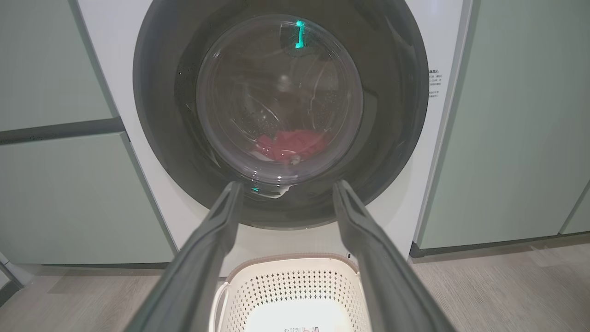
distance from camera to pixel x=143, y=73: 35.3cm
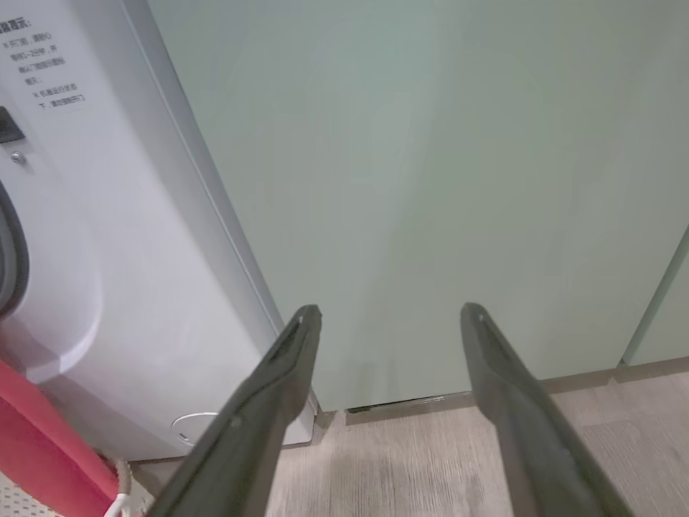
distance from camera to the cabinets at x=467, y=180: 28.4cm
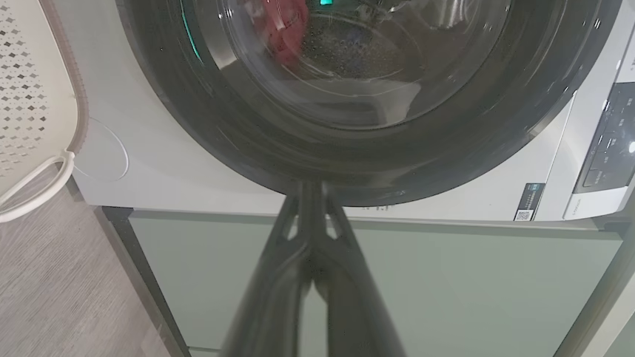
distance from camera to pixel x=471, y=133: 42.9cm
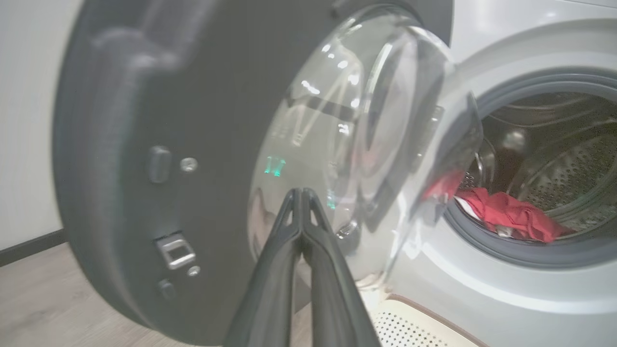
distance from camera to pixel x=522, y=68: 35.6cm
